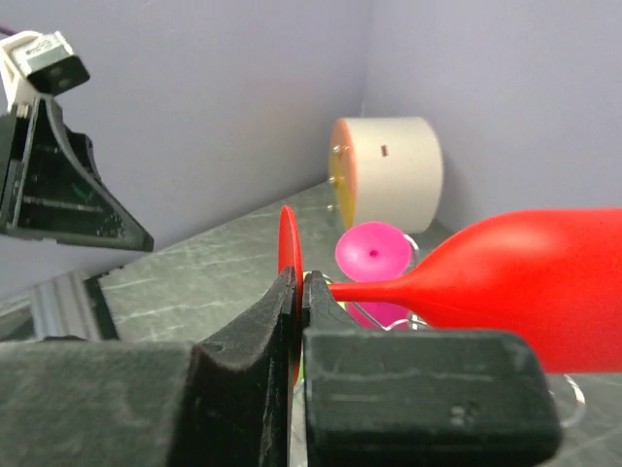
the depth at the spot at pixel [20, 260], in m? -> Looking through the camera, the spot at pixel [20, 260] is about 0.692 m away.
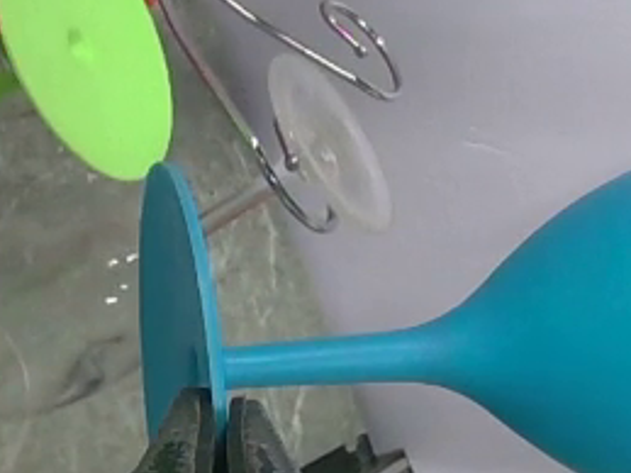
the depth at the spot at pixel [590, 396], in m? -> Looking through the camera, the spot at pixel [590, 396] is about 0.178 m away.
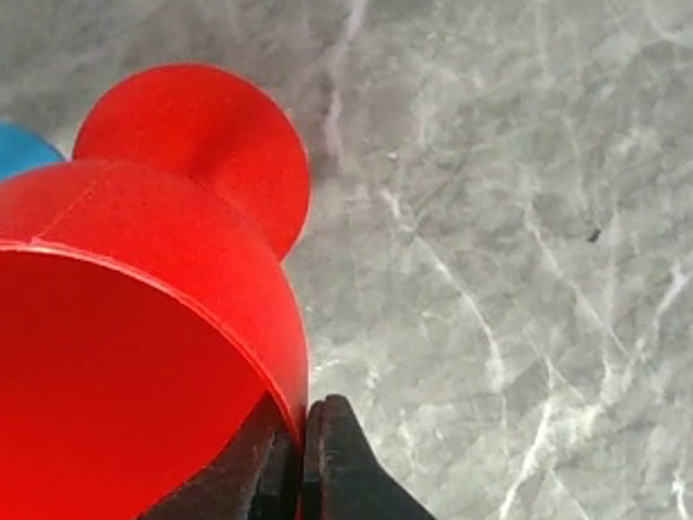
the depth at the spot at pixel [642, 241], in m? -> Looking through the camera, the spot at pixel [642, 241] is about 0.303 m away.
